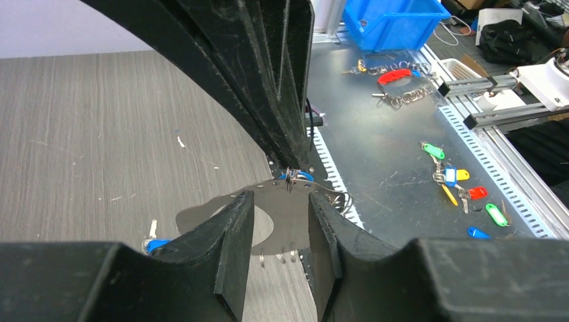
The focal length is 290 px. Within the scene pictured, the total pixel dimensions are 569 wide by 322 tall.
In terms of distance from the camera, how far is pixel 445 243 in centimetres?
3.5

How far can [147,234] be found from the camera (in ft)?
1.483

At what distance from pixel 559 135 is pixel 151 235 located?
3.654 feet

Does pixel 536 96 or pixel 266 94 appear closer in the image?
pixel 266 94

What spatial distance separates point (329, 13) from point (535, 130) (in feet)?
2.426

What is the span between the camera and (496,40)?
2380 millimetres

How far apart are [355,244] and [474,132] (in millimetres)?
763

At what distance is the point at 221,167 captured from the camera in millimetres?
538

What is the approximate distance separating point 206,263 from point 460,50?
2930 mm

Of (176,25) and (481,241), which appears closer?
(481,241)

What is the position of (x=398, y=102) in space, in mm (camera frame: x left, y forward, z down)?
(-279, 707, -148)

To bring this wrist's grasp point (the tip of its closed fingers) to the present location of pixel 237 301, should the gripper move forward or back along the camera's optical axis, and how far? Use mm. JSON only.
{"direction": "back", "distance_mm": 51}

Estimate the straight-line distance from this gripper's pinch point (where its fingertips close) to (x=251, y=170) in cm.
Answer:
39.9

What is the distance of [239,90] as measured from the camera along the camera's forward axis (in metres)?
0.111

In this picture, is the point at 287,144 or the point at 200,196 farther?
the point at 200,196

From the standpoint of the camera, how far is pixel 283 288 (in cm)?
44.0

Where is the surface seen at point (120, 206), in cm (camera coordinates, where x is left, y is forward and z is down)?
(26.7, 46.9, 7.2)

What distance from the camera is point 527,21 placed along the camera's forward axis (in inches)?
102.25

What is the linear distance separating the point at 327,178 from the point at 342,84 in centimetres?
27.8

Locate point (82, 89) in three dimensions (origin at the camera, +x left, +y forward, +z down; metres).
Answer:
(0.414, 0.589, -0.150)

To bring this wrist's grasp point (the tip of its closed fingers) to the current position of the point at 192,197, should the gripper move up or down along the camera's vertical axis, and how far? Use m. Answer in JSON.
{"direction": "down", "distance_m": 0.042}

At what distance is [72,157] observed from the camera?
0.504 metres

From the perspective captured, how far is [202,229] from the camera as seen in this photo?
0.095 m

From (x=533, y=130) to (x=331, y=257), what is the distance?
1136 mm

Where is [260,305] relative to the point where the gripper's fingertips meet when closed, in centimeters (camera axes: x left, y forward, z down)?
(3.2, 27.3, 19.1)

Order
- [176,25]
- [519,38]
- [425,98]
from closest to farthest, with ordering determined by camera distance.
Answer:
1. [176,25]
2. [425,98]
3. [519,38]

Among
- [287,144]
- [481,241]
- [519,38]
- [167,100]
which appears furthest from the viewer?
[519,38]
